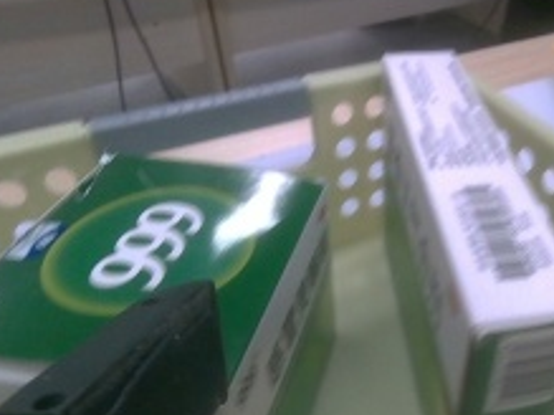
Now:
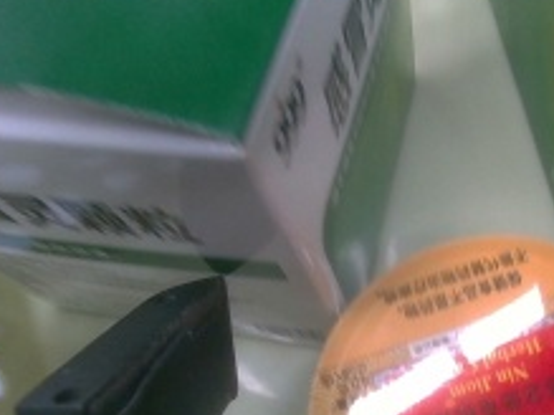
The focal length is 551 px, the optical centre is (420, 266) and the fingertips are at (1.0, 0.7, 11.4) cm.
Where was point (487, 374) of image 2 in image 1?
out of view
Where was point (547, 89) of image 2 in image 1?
[417, 352]
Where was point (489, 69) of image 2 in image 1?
[390, 329]
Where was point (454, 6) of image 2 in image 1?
[369, 284]
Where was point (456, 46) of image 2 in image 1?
[369, 311]
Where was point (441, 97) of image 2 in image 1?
[354, 348]
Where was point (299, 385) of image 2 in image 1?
out of view
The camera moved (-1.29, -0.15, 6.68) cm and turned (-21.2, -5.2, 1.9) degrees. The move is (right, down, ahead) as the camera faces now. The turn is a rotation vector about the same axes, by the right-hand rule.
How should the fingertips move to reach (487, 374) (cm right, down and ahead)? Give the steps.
Match in image 1: out of view, so can't triangulate
Depth by eye ~ 10.0 cm
Right of the camera = (x - centre x) * depth / focal length = (487 - 420) * 10.0 / 551 = 1.2 cm
Down from the camera = (y - centre y) * depth / focal length = (374 - 266) * 10.0 / 551 = 2.0 cm
Offset = (right, down, depth) - fingertips = (1.2, 2.0, 10.0) - (1.0, 0.7, 11.4) = (0.2, 1.3, -1.4) cm
Would closing now pinch that exact spot? yes
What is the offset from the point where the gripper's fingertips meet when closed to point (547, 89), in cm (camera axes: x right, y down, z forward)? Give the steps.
Match in image 1: (417, 352)
Lens distortion: small
Corrected for the turn = (417, 352) rotated by (21.2, 5.2, -1.9) degrees = (467, 145)
Shift in x = 467 - 547 = -80 px
Pixels from centre = 467 - 420 = 47 px
Depth = (focal length * move right - pixels from centre * move ahead) / shift = (551 * (-1.29) - 47 * 6.68) / (-80) = (-710.79 - 313.96) / (-80) = -1024.75 / (-80) = 12.8 cm
Right of the camera = (x - centre x) * depth / focal length = (547 - 420) * 12.8 / 551 = 3.0 cm
Down from the camera = (y - centre y) * depth / focal length = (89 - 266) * 12.8 / 551 = -4.1 cm
Offset = (right, down, depth) - fingertips = (3.0, -4.1, 12.8) - (1.0, 0.7, 11.4) = (2.0, -4.8, 1.4) cm
Would closing now pinch that exact spot? no
